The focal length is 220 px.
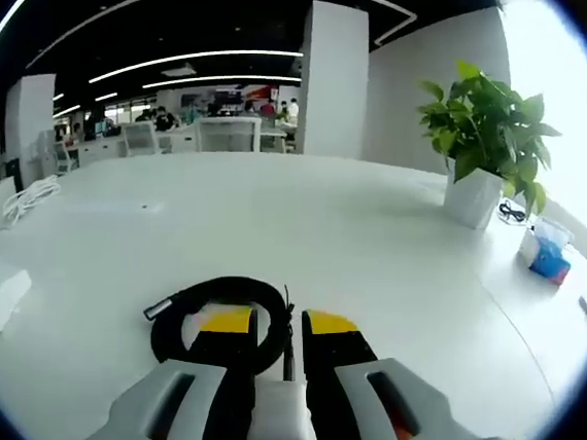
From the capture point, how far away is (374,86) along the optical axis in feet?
9.06

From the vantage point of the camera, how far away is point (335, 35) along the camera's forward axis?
6.590ft

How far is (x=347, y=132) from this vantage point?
2.62m

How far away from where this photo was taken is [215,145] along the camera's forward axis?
1.39m

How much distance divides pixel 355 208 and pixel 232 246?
0.904 feet

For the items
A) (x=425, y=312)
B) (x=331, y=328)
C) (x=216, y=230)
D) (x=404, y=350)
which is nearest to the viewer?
(x=331, y=328)

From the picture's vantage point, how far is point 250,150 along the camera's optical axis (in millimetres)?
1429

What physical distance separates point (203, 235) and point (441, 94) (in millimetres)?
519

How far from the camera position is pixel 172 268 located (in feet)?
0.72

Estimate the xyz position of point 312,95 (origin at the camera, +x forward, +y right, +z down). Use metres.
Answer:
(2.357, 0.252, -1.536)

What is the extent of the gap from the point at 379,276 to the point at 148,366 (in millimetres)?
255

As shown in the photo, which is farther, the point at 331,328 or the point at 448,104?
the point at 448,104

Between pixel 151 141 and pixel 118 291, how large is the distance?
2316 millimetres

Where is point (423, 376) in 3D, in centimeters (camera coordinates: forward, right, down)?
(11.7, 10.7, 12.6)

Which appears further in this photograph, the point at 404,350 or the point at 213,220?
the point at 213,220

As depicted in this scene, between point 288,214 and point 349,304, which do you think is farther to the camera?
point 288,214

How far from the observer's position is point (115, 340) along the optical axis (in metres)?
0.11

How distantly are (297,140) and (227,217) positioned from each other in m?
2.76

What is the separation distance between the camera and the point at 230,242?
0.948ft

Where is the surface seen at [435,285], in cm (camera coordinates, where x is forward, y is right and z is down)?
(22.7, 18.2, 8.4)

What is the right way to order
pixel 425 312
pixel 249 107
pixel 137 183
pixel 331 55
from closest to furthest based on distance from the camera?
pixel 425 312
pixel 137 183
pixel 331 55
pixel 249 107

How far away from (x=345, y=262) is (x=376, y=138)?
3.31 meters

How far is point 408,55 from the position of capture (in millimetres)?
1957
